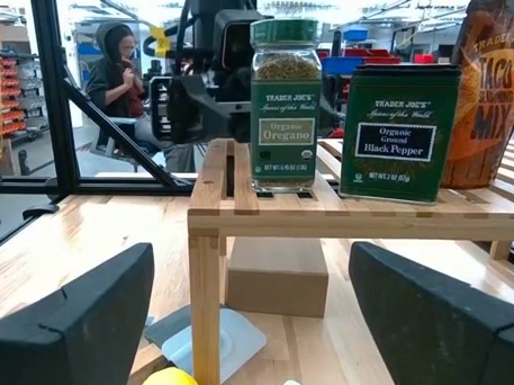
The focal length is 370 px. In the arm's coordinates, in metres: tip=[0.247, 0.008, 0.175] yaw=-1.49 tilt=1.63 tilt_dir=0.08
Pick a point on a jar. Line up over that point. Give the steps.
Jar: at (283, 38)
Going straight down, the gripper lands: below the picture
Error right in the picture ≈ 0.028 m
Error up in the picture ≈ 0.131 m
Picture right, in the arm's axes = (cos(yaw), sin(yaw)) = (cos(-1.49), sin(-1.49)) = (0.081, -0.997)
Picture up, in the arm's axes = (-sin(yaw), cos(yaw)) = (0.997, 0.081)
Move = error right × picture right + error up × picture up = 0.028 × (0.081, -0.997) + 0.131 × (0.997, 0.081) = (0.133, -0.017) m
Target = tip + move = (0.247, 0.008) + (0.133, -0.017) = (0.380, -0.009) m
Length of the move = √(0.133² + (-0.017)²) = 0.134 m
Lined up before the move (within 0.02 m)? 0.134 ≥ 0.02, so no
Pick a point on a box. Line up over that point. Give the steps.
Box: at (277, 265)
Going straight down, the gripper lands: below the picture
Error right in the picture ≈ 0.054 m
Error up in the picture ≈ 0.250 m
Picture right, in the arm's axes = (cos(yaw), sin(yaw)) = (cos(-1.49), sin(-1.49)) = (0.081, -0.997)
Picture up, in the arm's axes = (-sin(yaw), cos(yaw)) = (0.997, 0.081)
Move = error right × picture right + error up × picture up = 0.054 × (0.081, -0.997) + 0.250 × (0.997, 0.081) = (0.254, -0.034) m
Target = tip + move = (0.247, 0.008) + (0.254, -0.034) = (0.501, -0.026) m
Length of the move = √(0.254² + (-0.034)²) = 0.256 m
Lined up before the move (within 0.02 m)? 0.256 ≥ 0.02, so no
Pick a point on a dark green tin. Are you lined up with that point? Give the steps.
Dark green tin: at (404, 95)
Going straight down, the gripper lands: below the picture
Error right in the picture ≈ 0.099 m
Error up in the picture ≈ 0.125 m
Picture right, in the arm's axes = (cos(yaw), sin(yaw)) = (cos(-1.49), sin(-1.49)) = (0.081, -0.997)
Picture up, in the arm's axes = (-sin(yaw), cos(yaw)) = (0.997, 0.081)
Move = error right × picture right + error up × picture up = 0.099 × (0.081, -0.997) + 0.125 × (0.997, 0.081) = (0.133, -0.089) m
Target = tip + move = (0.247, 0.008) + (0.133, -0.089) = (0.380, -0.081) m
Length of the move = √(0.133² + (-0.089)²) = 0.160 m
Lined up (within 0.02 m)? 0.160 ≥ 0.02, so no
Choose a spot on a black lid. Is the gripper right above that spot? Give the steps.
Black lid: at (414, 69)
Going straight down, the gripper lands: below the picture
Error right in the picture ≈ 0.103 m
Error up in the picture ≈ 0.125 m
Picture right, in the arm's axes = (cos(yaw), sin(yaw)) = (cos(-1.49), sin(-1.49)) = (0.081, -0.997)
Picture up, in the arm's axes = (-sin(yaw), cos(yaw)) = (0.997, 0.081)
Move = error right × picture right + error up × picture up = 0.103 × (0.081, -0.997) + 0.125 × (0.997, 0.081) = (0.133, -0.093) m
Target = tip + move = (0.247, 0.008) + (0.133, -0.093) = (0.380, -0.085) m
Length of the move = √(0.133² + (-0.093)²) = 0.162 m
Lined up (within 0.02 m)? 0.162 ≥ 0.02, so no
